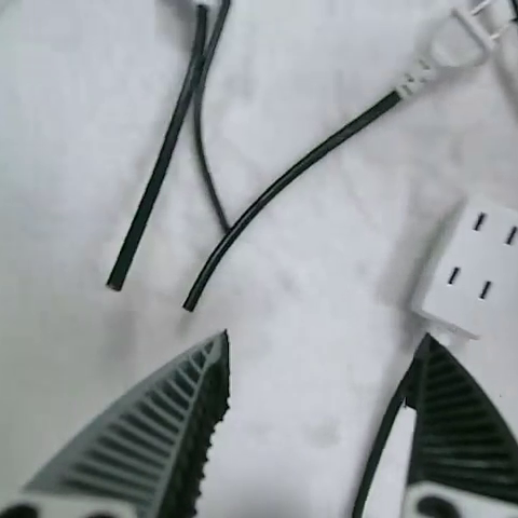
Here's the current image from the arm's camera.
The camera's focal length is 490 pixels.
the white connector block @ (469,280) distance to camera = 0.182 meters
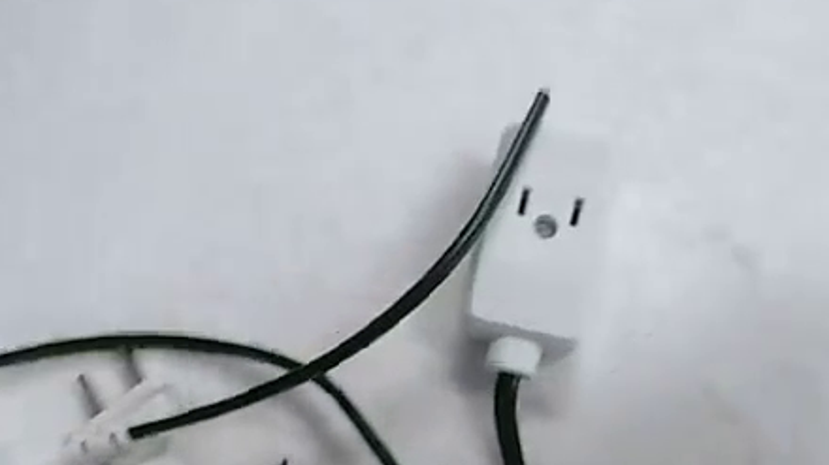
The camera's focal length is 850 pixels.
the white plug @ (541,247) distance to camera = 0.191 meters
